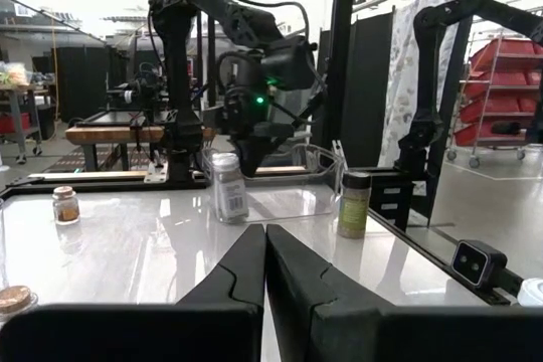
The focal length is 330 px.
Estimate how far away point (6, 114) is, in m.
4.284
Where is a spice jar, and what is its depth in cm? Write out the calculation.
Location: (66, 202)
Opposite edges: (64, 186), (67, 224)
Size in pixels = √((67 - 64)² + (224 - 186)²) = 38 px
Actual size ≈ 6.8 cm
Depth = focal length × actual size / size in pixels = 330 × 6.8 / 38 = 59.1 cm
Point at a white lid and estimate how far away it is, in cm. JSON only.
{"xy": [538, 293], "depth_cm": 32.3}
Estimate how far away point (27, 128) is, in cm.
448.9
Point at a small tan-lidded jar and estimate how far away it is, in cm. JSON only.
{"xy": [15, 300], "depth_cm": 28.9}
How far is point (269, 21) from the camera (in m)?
0.513
